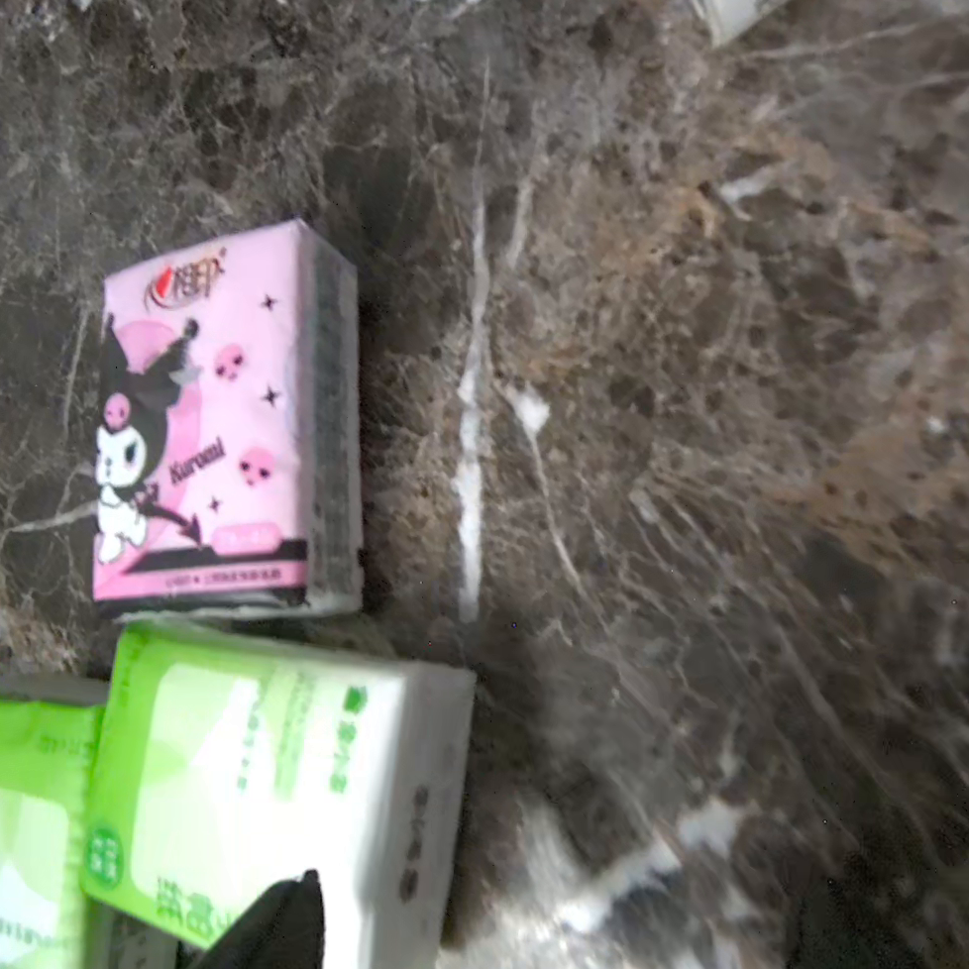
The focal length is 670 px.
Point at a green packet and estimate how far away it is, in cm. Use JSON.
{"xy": [283, 759], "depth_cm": 11.4}
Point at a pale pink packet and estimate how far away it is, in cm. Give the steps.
Pixel: (231, 321)
Endpoints: (222, 238), (228, 616)
Span in pixels = √((228 − 222)² + (616 − 238)²) = 378 px
Real span ≈ 7.1 cm
Depth = focal length × real span / span in pixels = 670 × 7.1 / 378 = 12.6 cm
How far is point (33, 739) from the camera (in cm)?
14.2
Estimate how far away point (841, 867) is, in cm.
10.4
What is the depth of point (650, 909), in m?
0.115
